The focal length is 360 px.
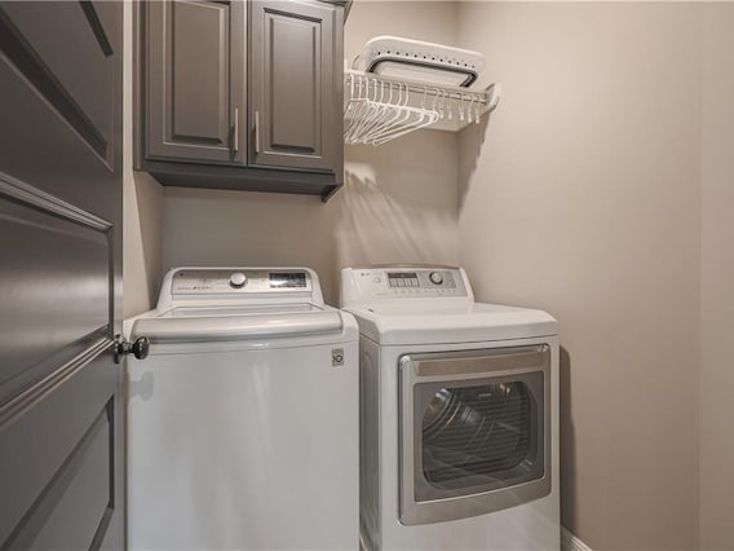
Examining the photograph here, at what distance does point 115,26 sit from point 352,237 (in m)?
1.39

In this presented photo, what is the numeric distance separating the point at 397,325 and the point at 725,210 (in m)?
0.91

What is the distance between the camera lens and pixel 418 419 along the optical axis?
46.2 inches

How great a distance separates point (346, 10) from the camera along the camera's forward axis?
1.56 metres

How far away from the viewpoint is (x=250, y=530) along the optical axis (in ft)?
3.37

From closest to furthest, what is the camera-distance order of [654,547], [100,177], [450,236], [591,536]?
[100,177] → [654,547] → [591,536] → [450,236]

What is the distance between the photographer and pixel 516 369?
126 centimetres

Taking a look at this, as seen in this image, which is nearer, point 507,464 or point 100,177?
point 100,177

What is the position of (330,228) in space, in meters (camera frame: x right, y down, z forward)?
(-0.20, -0.26, 2.00)

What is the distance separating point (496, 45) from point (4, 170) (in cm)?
205

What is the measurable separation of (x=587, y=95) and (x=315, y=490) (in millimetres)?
1630

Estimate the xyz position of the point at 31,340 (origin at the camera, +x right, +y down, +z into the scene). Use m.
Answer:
(-0.40, 0.08, 0.43)

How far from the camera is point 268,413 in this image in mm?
1047

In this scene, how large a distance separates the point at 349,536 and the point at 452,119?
197cm

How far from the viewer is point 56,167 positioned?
0.49 metres

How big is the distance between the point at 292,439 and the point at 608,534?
44.5 inches

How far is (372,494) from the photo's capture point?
4.10 ft

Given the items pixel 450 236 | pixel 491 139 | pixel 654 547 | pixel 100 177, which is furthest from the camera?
pixel 450 236

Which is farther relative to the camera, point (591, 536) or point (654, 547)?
point (591, 536)

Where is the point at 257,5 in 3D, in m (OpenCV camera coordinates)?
(-0.42, -1.04, 1.39)

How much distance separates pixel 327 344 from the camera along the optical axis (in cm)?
112

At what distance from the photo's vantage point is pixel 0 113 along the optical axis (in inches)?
14.4
